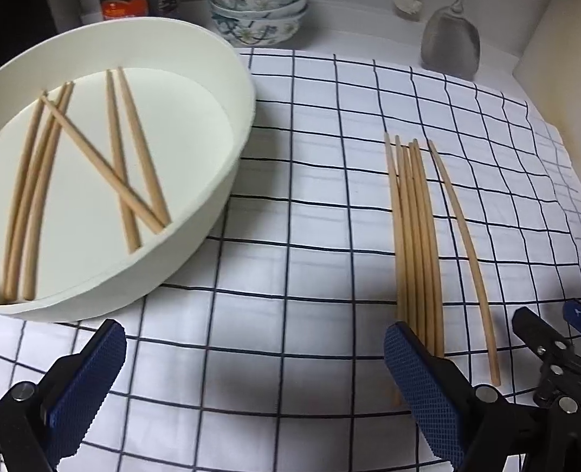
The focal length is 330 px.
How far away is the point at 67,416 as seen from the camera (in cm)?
6.0

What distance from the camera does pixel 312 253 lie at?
0.784ft

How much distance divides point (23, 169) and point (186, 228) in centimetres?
18.5

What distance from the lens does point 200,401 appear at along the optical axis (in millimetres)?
179

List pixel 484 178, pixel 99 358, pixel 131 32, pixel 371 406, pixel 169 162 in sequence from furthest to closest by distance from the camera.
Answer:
pixel 484 178 → pixel 131 32 → pixel 169 162 → pixel 371 406 → pixel 99 358

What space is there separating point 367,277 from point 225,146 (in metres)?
0.14

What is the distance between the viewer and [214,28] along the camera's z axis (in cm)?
37.8

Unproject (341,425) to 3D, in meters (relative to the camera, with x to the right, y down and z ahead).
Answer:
(0.034, 0.118, 0.183)

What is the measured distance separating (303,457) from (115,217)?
20.0 centimetres

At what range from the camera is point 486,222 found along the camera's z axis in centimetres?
27.6

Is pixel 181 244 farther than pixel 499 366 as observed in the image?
No

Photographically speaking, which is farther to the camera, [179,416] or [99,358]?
[179,416]

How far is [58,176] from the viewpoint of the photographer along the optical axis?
215 millimetres

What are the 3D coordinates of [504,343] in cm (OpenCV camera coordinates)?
(17.7, 8.7, 22.1)

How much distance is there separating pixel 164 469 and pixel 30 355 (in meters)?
0.12

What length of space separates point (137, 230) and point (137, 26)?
209mm

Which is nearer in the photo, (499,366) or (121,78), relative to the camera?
(499,366)

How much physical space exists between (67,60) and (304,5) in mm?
268

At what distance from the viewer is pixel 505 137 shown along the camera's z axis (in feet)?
1.12

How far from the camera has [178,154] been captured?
238 mm

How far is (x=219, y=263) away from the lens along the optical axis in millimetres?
224

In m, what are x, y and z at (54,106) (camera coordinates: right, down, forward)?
(-0.222, -0.125, 0.241)

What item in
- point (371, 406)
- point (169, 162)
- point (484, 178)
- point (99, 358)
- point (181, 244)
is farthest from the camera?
point (484, 178)
